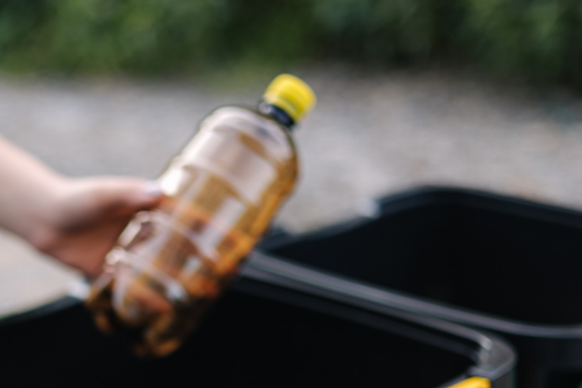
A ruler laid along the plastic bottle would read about 0.213m.
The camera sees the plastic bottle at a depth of 1.153m.
